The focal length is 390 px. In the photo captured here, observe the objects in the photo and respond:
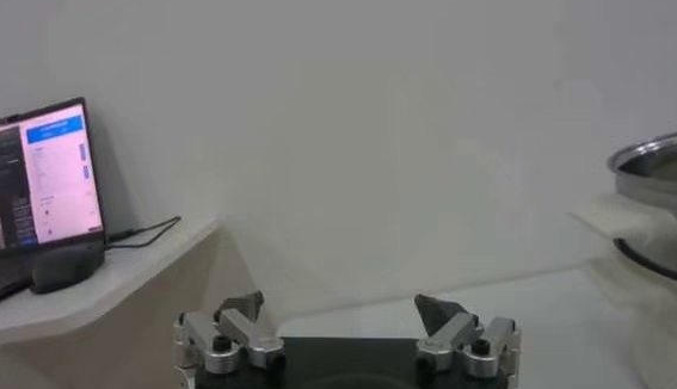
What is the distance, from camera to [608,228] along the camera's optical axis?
0.30 metres

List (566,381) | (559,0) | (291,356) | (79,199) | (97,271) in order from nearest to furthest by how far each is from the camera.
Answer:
(291,356)
(566,381)
(97,271)
(559,0)
(79,199)

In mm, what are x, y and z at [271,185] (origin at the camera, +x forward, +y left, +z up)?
(661, 113, 15)

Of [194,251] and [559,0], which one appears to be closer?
[559,0]

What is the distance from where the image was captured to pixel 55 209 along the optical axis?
644 millimetres

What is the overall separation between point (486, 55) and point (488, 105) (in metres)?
0.07

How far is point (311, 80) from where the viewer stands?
24.42 inches

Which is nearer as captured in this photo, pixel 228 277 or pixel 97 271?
pixel 97 271

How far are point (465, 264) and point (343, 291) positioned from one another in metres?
0.21

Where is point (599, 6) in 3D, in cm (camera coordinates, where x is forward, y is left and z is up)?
(56.1, -36.4, 26.1)

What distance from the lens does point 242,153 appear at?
0.66 m

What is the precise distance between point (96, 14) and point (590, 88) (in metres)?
0.78

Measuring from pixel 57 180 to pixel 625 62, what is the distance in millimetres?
901

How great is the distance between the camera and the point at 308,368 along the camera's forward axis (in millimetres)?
148

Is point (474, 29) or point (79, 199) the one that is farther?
point (79, 199)

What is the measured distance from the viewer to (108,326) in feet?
2.47

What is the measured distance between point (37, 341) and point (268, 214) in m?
0.58

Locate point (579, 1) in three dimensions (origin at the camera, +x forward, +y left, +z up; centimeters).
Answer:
(56.3, -33.7, 27.0)

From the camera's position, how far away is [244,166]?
0.66 metres

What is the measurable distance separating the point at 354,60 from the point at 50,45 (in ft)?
1.70

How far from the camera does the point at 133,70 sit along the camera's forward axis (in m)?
0.65

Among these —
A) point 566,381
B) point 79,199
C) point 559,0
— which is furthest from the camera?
point 79,199

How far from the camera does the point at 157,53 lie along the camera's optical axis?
635 mm
